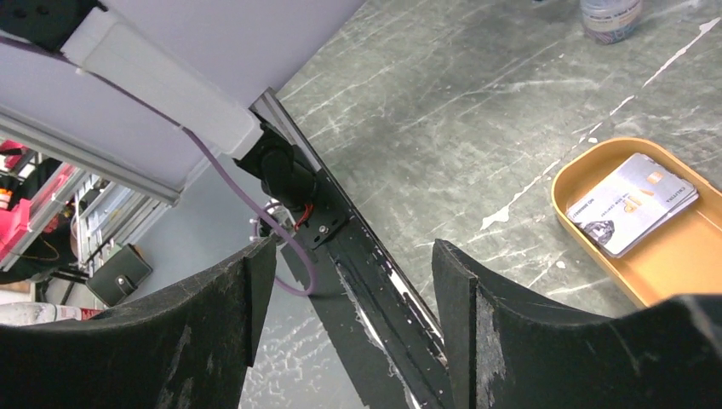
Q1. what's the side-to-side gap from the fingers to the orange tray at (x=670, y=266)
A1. right by 27.0 centimeters

